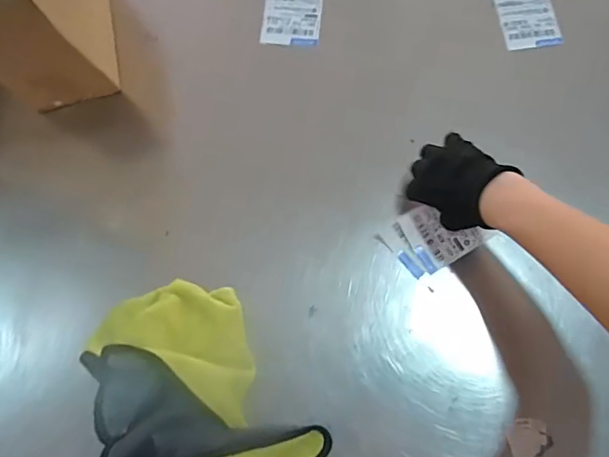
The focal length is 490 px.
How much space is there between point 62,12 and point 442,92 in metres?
0.502

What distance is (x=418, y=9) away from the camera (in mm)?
685

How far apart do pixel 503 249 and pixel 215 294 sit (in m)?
0.326

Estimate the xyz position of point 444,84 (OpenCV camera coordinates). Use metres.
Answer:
(0.218, -0.222, 0.717)

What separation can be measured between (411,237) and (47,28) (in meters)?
0.455

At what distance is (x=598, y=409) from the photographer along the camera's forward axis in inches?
18.79

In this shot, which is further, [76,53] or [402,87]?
[402,87]

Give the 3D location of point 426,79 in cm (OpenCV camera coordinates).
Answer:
(19.0, -23.0, 72.0)

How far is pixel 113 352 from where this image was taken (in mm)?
526

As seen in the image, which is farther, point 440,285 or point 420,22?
point 420,22

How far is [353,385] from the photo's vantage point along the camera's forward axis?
21.41 inches

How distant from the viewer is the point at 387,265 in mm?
554

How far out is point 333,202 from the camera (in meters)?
0.785

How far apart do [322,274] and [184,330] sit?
0.154 metres

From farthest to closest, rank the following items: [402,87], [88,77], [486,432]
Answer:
[402,87]
[88,77]
[486,432]

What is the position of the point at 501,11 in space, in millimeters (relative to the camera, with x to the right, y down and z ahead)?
(269, -295, 615)

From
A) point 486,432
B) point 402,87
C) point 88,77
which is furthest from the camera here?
point 402,87

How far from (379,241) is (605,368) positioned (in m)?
0.267

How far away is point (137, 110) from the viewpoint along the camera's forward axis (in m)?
0.684

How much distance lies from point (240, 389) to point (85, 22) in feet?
1.535

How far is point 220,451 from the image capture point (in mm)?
516

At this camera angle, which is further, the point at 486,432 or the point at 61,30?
the point at 61,30

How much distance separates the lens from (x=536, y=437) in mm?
491
